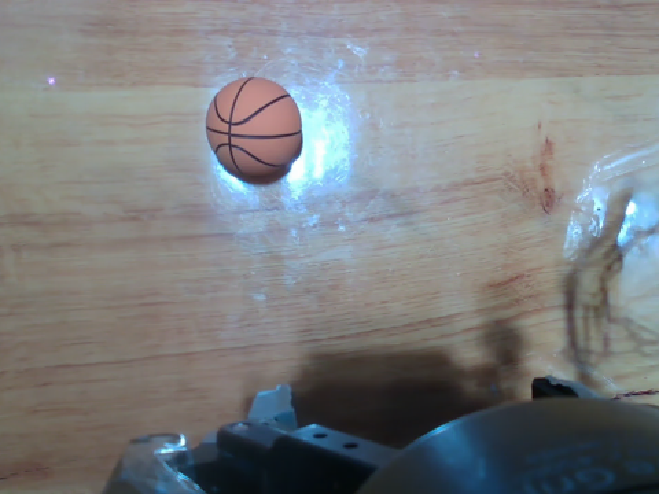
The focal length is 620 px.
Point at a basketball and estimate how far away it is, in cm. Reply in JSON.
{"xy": [254, 117], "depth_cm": 36.6}
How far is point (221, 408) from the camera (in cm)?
42.9
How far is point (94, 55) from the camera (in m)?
0.422
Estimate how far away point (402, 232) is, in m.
0.425
